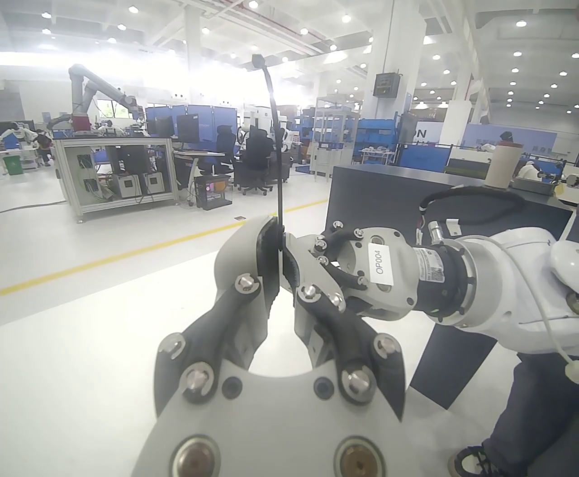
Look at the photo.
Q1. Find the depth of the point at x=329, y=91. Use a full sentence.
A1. The point at x=329, y=91 is at a depth of 7.1 m.

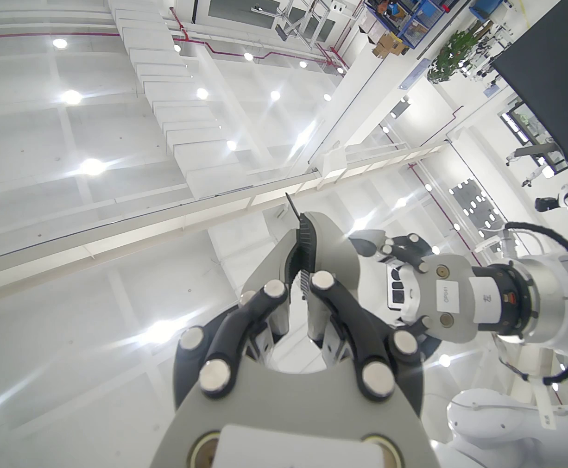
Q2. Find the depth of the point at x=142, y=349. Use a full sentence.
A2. The point at x=142, y=349 is at a depth of 4.0 m.

